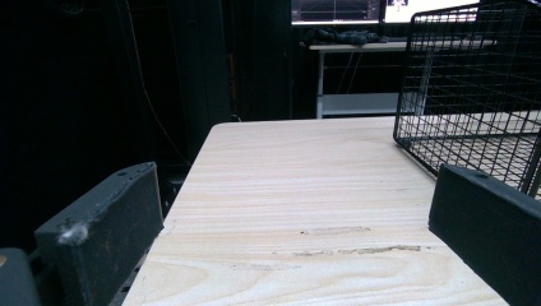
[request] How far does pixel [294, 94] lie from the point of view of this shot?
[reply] 1.91 m.
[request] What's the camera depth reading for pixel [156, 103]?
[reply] 1.42 m.
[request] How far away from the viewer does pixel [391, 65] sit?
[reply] 1.91 m.
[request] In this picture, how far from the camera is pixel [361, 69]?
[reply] 1.94 m.
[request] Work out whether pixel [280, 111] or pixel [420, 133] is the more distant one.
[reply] Pixel [280, 111].
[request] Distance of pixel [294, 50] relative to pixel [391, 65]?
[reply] 0.70 m.
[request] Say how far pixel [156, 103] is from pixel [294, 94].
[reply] 0.91 m.
